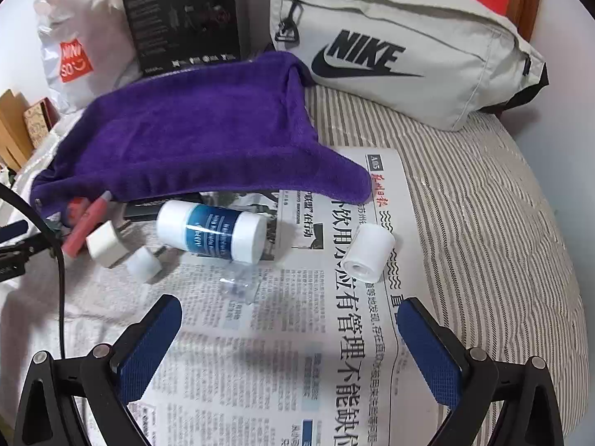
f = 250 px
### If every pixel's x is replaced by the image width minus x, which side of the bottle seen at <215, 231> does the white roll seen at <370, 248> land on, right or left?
Left.

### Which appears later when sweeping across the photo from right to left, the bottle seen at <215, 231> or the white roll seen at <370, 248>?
The bottle.

